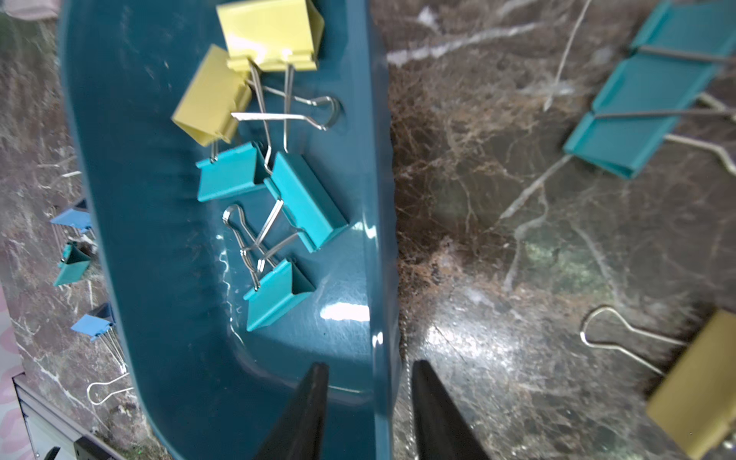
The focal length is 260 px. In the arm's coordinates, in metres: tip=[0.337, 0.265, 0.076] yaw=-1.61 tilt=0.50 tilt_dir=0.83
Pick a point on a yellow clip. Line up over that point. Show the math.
Yellow clip: pixel (218, 93)
Going straight down, the gripper lands at: (407, 307)
Offset right in the image ≈ -0.096 m
Offset up in the image ≈ 0.111 m
Image right, in the arm's axes = (cos(yaw), sin(yaw)) = (cos(-1.61), sin(-1.61)) = (-0.039, -0.999)
Image up, in the arm's axes = (-sin(yaw), cos(yaw)) = (0.999, -0.039)
Move = offset right × image right + offset up × image up = -0.096 × (-0.039, -0.999) + 0.111 × (0.999, -0.039) = (0.115, 0.092) m
Target = tip + move = (0.337, 0.265) + (0.115, 0.092) = (0.452, 0.357) m
Distance to move = √(0.115² + 0.092²) = 0.147 m
Lined up already (within 0.02 m)? 0.147 ≥ 0.02, so no
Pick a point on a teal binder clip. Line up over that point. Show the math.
Teal binder clip: pixel (75, 262)
Going straight down, the gripper lands at: (407, 307)
Offset right in the image ≈ -0.359 m
Offset up in the image ≈ -0.011 m, ignoring height (the point only appears above the landing spot because of the viewpoint)
Image right, in the arm's axes = (cos(yaw), sin(yaw)) = (cos(-1.61), sin(-1.61)) = (-0.039, -0.999)
Image up, in the arm's axes = (-sin(yaw), cos(yaw)) = (0.999, -0.039)
Move = offset right × image right + offset up × image up = -0.359 × (-0.039, -0.999) + (-0.011) × (0.999, -0.039) = (0.003, 0.359) m
Target = tip + move = (0.337, 0.265) + (0.003, 0.359) = (0.340, 0.624) m
Distance to move = √(0.003² + 0.359²) = 0.359 m
Lined up already (within 0.02 m)? 0.359 ≥ 0.02, so no
